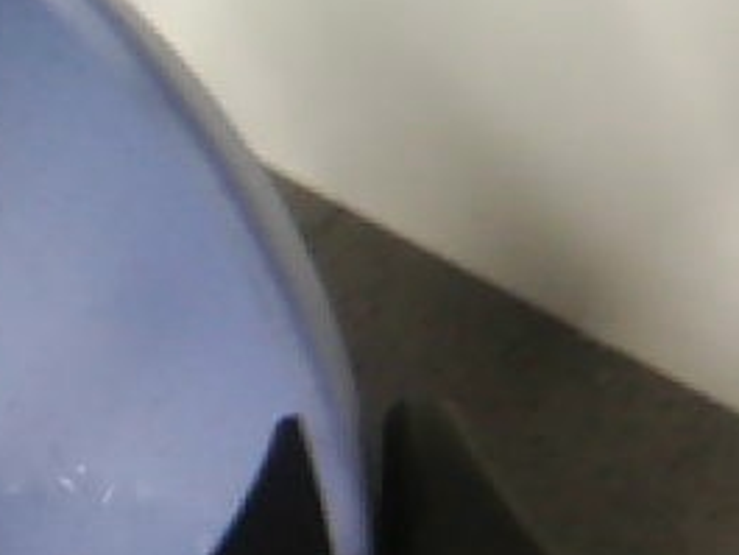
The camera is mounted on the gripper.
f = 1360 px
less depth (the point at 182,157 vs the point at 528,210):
The point at 182,157.
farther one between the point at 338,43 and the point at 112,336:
The point at 338,43.
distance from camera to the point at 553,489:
39.0 cm.
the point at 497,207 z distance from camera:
40.3 cm.
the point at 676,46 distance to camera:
32.1 cm.
